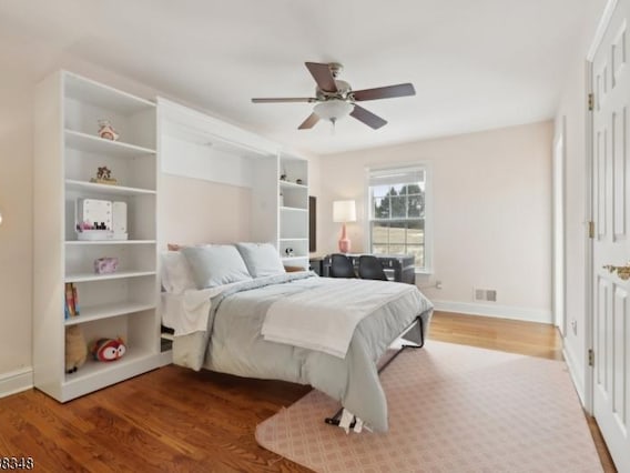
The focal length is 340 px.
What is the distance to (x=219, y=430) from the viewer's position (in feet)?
6.59

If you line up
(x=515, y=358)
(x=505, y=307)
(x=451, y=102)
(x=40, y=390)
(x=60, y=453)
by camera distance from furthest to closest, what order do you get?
(x=505, y=307) > (x=451, y=102) > (x=515, y=358) > (x=40, y=390) > (x=60, y=453)

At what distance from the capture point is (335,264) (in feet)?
16.4

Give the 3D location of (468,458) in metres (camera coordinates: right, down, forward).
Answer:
(0.78, 1.12, 1.69)

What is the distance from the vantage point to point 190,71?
303 centimetres

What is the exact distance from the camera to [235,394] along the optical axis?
2470mm

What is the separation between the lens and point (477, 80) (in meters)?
3.12

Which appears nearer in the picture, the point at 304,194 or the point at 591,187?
the point at 591,187

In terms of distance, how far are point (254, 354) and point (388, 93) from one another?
6.90 ft

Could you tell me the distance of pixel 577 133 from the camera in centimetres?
242

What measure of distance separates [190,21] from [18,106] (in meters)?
1.42

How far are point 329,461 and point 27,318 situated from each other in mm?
2431

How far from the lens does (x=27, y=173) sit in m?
2.59

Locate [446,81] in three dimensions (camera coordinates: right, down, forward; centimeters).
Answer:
(123, -145, 314)

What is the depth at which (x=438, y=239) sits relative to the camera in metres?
4.97

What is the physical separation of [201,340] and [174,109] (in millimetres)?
2041

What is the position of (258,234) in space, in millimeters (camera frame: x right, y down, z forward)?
(-709, -21, 4376)

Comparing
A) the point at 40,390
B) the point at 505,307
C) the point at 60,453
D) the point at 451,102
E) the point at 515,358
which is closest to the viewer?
the point at 60,453

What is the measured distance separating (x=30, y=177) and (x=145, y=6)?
1511 mm

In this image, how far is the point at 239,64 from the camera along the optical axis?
9.50ft

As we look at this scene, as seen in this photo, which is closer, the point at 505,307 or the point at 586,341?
the point at 586,341

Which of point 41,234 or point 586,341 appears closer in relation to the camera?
point 586,341

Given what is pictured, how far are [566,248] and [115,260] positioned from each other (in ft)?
12.9
